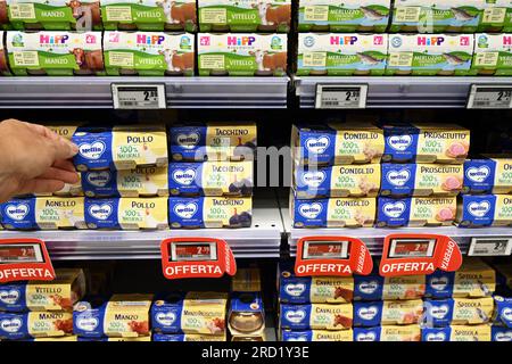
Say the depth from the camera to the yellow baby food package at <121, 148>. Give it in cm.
Roughly 88.5 centimeters.
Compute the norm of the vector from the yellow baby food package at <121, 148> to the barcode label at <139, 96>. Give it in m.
They're about 0.087 meters apart.
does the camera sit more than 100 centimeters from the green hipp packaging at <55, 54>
no
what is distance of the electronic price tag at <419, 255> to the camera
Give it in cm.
Close to 94.7 centimeters.
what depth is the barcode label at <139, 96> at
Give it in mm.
850 millimeters from the camera.
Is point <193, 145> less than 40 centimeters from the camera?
no
